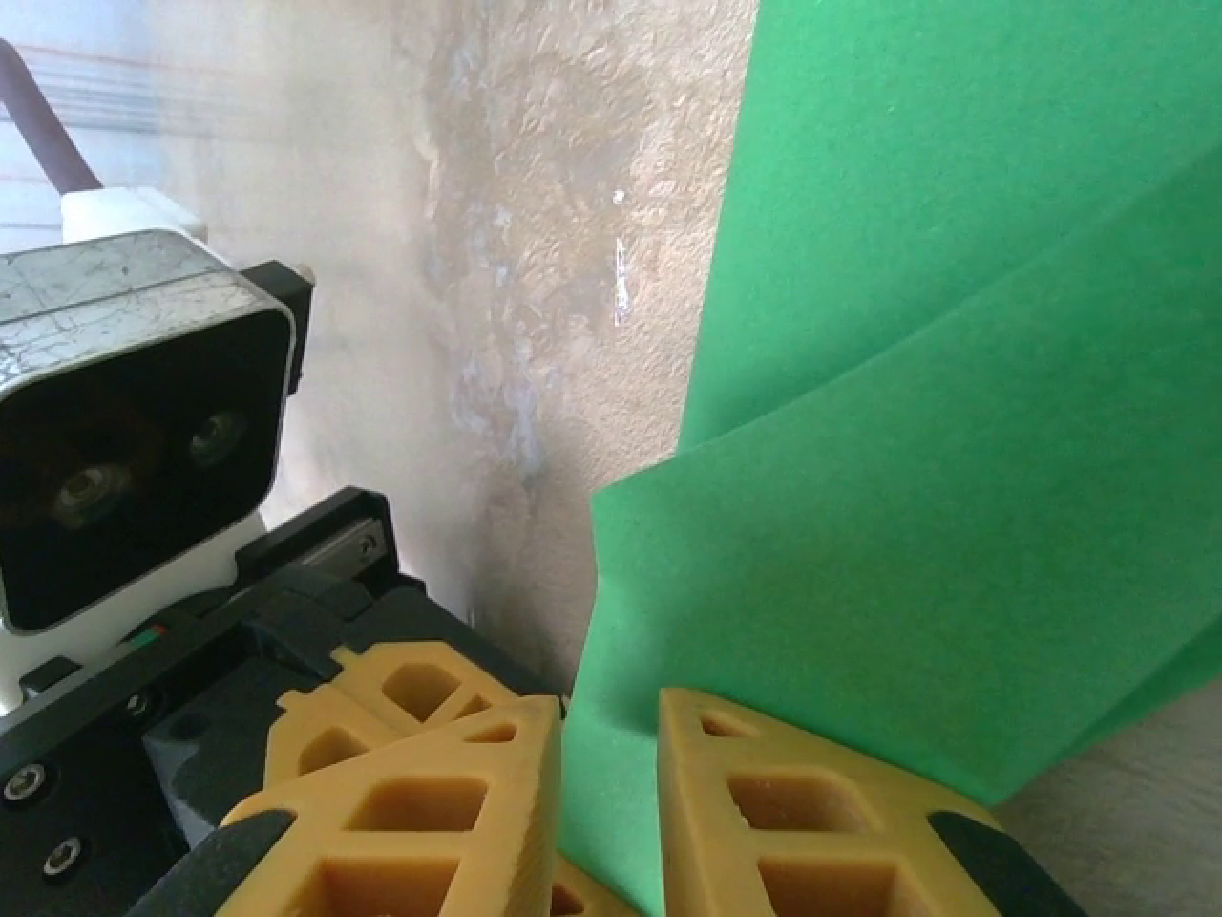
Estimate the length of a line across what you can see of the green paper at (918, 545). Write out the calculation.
Actual size ≈ 3.8 cm
Endpoints: (829, 385), (1042, 767)
Size in pixels = √((1042 − 829)² + (767 − 385)²) = 437 px
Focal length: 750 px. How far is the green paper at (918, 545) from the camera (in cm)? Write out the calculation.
Distance = focal length × actual size ÷ size in pixels = 750 × 3.8 ÷ 437 = 6.5 cm
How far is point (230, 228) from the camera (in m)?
0.36
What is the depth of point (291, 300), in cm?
11.2
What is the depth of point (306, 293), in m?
0.11
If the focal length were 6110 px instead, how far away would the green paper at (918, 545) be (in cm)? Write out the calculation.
Distance = focal length × actual size ÷ size in pixels = 6110 × 3.8 ÷ 437 = 53.1 cm
